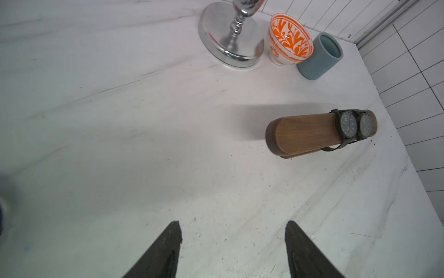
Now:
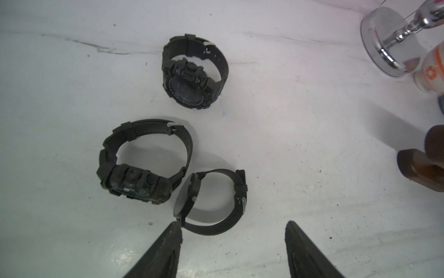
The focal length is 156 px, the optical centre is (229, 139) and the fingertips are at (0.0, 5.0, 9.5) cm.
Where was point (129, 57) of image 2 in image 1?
out of view
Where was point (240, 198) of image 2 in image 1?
out of view
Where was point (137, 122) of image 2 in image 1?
out of view
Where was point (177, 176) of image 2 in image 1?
out of view
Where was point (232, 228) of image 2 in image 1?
out of view
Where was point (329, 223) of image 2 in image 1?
[221, 267]
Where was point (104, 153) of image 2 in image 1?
out of view
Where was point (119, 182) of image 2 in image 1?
out of view
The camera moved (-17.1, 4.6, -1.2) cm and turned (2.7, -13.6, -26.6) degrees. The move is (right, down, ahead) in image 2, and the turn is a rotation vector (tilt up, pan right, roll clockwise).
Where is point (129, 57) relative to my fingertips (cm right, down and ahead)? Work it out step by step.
Match in image 1: out of view, so can't triangulate
Depth by eye ≈ 17.5 cm
Right of the camera ≈ -11.3 cm
Down from the camera ≈ -8.6 cm
From the fingertips = (right, down, depth) - fingertips = (-11.3, -8.6, 17.5) - (0.0, 5.0, 9.5) = (-11.3, -13.6, 8.0) cm
Between the fingers? no
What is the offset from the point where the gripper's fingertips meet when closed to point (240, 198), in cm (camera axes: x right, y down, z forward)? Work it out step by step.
Match in image 1: out of view, so can't triangulate
Depth by eye ≈ 16.7 cm
Right of the camera ≈ 1.2 cm
Down from the camera ≈ 5.9 cm
From the fingertips = (right, down, depth) - fingertips = (1.2, 5.9, 16.7) - (0.0, 5.0, 9.5) = (1.2, 0.9, 7.2) cm
Between the fingers? no
